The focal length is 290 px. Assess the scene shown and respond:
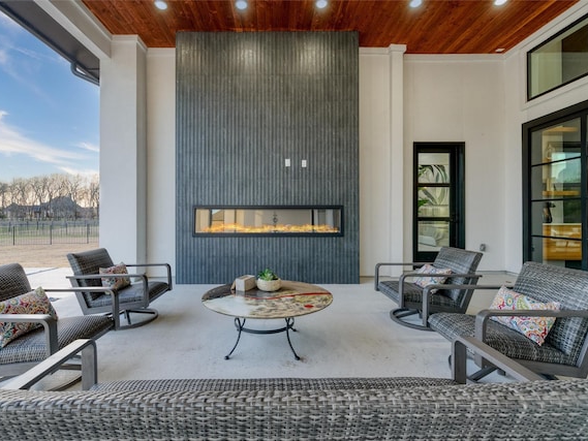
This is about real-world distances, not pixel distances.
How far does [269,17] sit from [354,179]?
8.99ft

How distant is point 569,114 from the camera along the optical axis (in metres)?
4.29

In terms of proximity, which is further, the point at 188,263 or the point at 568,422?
the point at 188,263

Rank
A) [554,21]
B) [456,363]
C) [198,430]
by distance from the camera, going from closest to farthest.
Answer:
[198,430]
[456,363]
[554,21]

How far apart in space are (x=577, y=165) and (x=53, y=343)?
628 cm

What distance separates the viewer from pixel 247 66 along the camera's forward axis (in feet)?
14.9

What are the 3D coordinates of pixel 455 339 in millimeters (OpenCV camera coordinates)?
(788, 584, 1438)

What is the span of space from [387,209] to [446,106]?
88.0 inches

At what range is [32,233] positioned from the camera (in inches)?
229

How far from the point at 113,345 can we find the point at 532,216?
6.29 metres

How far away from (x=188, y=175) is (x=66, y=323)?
2.96 meters

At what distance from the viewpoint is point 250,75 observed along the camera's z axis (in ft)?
15.0

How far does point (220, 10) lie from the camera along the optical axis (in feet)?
13.3

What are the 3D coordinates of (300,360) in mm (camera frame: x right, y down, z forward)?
(44, 1116, 2277)

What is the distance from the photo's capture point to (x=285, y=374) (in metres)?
2.09

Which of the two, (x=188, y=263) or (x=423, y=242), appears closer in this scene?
(x=188, y=263)

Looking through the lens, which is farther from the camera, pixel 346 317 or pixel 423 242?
pixel 423 242

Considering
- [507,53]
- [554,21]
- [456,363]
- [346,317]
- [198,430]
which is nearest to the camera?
[198,430]

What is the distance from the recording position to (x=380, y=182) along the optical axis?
507 centimetres

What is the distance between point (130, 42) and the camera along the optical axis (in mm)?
4553

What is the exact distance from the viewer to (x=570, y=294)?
192 centimetres

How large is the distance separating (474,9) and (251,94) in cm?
339

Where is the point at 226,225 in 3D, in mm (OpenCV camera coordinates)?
(-1108, 85, 4643)
